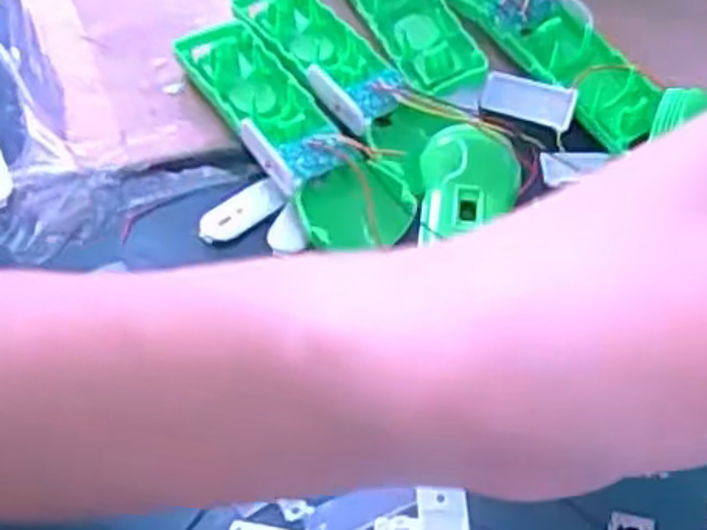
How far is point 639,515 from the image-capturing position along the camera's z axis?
0.371 meters

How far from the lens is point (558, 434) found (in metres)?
0.130

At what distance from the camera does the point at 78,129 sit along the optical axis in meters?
0.498

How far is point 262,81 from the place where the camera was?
1.697ft

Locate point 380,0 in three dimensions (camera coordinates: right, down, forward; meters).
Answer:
(0.017, -0.147, 0.550)

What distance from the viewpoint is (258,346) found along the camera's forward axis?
176mm

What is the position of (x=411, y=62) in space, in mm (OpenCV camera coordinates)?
(33, -109, 531)

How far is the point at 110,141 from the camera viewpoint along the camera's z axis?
19.03 inches

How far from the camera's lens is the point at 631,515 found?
0.371 meters

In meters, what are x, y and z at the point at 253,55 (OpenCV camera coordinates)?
(-0.051, -0.109, 0.519)

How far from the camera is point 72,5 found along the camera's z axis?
1.850ft

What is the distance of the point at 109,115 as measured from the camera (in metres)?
0.499
